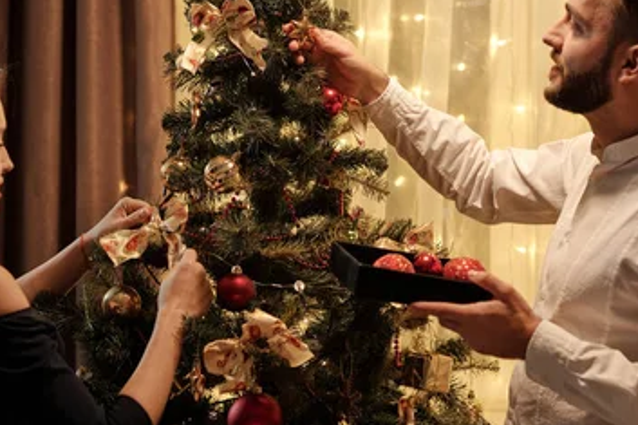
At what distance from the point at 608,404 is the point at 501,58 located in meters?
1.23

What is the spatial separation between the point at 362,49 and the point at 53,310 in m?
1.11

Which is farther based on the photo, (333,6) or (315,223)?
(333,6)

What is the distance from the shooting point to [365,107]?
2.11 meters

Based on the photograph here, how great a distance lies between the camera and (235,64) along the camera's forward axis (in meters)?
1.89

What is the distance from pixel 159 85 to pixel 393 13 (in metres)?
0.65

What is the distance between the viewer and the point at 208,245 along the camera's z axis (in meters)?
1.87

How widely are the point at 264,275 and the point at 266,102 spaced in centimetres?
33

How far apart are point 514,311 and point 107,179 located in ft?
4.40

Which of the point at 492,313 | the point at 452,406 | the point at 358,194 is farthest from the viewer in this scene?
the point at 358,194

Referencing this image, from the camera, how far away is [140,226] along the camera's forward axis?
6.65 ft

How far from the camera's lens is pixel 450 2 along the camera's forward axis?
8.59 ft

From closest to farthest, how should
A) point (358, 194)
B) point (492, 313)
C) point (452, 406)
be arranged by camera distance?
point (492, 313)
point (452, 406)
point (358, 194)

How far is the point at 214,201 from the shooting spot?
1.89 metres

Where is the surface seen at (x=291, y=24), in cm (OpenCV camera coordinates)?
(-5, -35, 186)

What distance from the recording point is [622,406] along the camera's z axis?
160cm

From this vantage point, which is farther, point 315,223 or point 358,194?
point 358,194

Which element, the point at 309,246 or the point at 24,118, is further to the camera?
the point at 24,118

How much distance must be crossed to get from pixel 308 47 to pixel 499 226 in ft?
3.12

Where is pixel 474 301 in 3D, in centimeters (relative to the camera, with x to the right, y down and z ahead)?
(27, 15, 172)

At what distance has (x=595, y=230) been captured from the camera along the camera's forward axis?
5.90ft

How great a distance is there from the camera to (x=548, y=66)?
257 centimetres

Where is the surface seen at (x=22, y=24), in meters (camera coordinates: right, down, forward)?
(-0.80, -0.51, 2.70)
